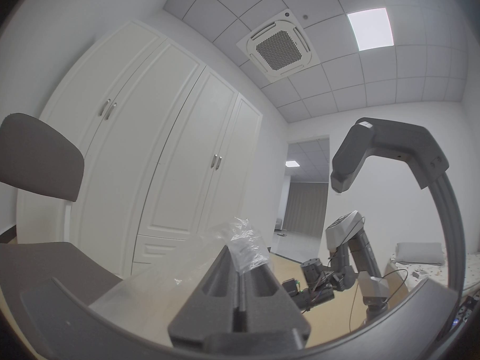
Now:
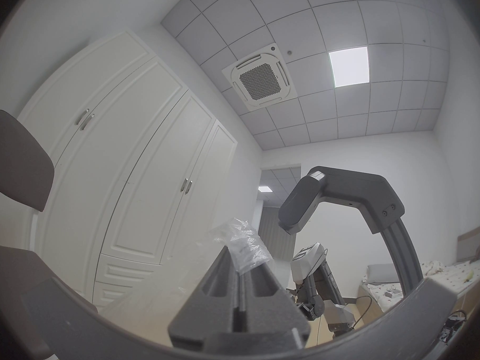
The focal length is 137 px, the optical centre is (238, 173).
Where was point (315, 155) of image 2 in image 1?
[343, 125]
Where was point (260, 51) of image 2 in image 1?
[274, 19]
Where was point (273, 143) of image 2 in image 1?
[298, 115]
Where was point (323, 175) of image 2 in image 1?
[371, 125]
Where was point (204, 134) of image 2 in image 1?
[228, 108]
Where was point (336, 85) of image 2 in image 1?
[360, 48]
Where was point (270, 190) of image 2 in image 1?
[298, 165]
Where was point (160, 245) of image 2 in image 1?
[195, 221]
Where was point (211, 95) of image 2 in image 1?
[229, 70]
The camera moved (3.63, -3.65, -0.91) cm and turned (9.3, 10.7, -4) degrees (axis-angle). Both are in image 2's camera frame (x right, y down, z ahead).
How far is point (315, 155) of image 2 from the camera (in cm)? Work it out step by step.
Match in image 1: (343, 125)
Lens distortion: too large to triangulate
Depth by eye: about 258.8 cm
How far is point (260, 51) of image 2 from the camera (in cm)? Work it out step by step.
Match in image 1: (274, 19)
Lens distortion: too large to triangulate
Depth by eye: about 140.4 cm
